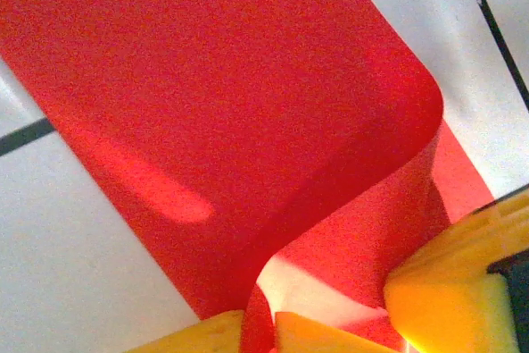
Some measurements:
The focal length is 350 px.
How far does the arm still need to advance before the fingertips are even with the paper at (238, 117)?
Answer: Something like 1 inch.
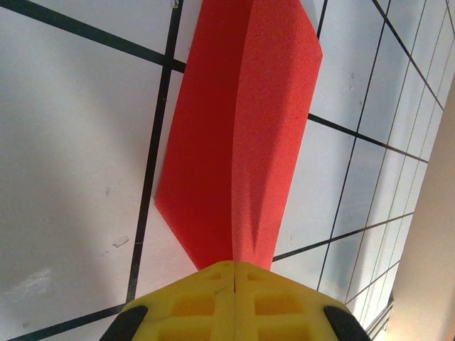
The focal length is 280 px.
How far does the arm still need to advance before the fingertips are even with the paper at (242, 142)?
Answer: Something like 2 inches.
